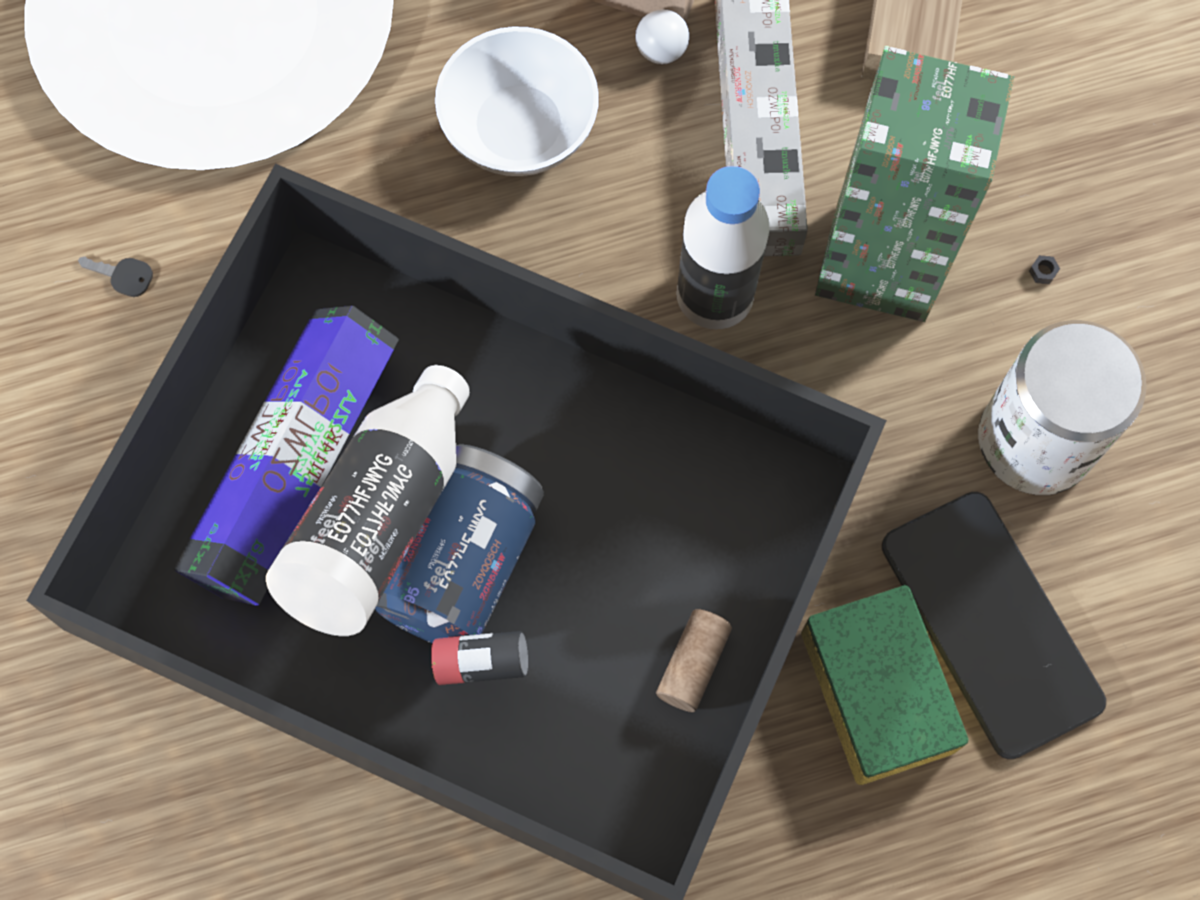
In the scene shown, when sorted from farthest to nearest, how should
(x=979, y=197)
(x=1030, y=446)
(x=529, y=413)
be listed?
(x=529, y=413) → (x=1030, y=446) → (x=979, y=197)

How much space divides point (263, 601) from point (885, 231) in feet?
1.41

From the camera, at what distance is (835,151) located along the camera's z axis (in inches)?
46.10

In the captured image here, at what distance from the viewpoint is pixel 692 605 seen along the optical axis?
1070 millimetres

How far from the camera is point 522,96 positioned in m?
1.18

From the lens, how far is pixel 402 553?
967mm

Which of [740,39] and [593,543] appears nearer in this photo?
[593,543]

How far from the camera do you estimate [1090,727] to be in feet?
3.45

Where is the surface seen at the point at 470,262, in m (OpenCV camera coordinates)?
(-0.078, -0.113, 1.070)

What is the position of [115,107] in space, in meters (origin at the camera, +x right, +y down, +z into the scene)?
(-0.318, -0.225, 1.164)

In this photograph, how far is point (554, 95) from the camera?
1176 mm

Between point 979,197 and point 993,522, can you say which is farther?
point 993,522

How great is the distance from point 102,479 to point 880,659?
45.9 centimetres

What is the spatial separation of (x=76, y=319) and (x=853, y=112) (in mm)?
523

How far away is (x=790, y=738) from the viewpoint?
104.8cm

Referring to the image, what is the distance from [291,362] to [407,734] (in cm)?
23.7

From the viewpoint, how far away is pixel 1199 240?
3.782 ft
